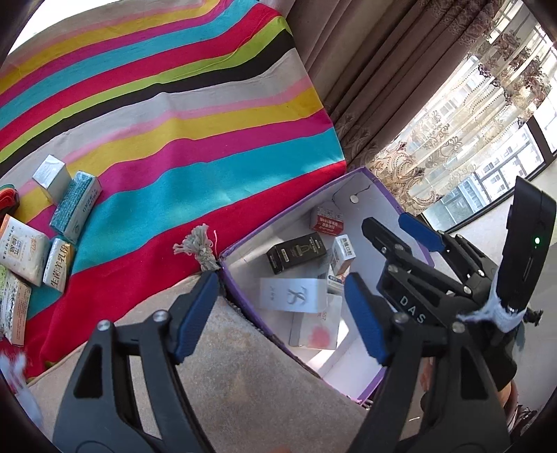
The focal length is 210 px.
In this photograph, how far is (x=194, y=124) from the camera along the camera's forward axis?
0.261 m

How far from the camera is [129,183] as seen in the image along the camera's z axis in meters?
0.187

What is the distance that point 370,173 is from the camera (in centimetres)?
35.6

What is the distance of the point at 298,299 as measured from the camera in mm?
260

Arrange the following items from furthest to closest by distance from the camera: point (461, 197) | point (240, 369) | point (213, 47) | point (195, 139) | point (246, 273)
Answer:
point (461, 197) > point (213, 47) > point (246, 273) > point (195, 139) > point (240, 369)

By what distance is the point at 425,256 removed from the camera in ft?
1.105

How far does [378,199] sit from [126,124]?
436mm

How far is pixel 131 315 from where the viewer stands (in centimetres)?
13.3

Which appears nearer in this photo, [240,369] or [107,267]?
[240,369]

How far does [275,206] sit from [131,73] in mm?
379

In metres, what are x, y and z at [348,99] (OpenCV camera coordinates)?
(0.292, -0.524, 0.809)

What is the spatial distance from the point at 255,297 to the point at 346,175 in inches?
8.92

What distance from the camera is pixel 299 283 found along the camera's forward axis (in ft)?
0.880

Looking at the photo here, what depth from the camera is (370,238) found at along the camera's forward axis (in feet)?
0.566

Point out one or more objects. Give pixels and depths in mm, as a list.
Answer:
- black carton (296, 253): 313 mm
- striped blanket (195, 139): 249 mm

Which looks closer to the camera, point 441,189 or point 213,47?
point 213,47

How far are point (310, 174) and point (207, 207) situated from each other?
6.11 inches

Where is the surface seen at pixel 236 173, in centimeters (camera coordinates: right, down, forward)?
(-5.5, -5.6, 25.3)
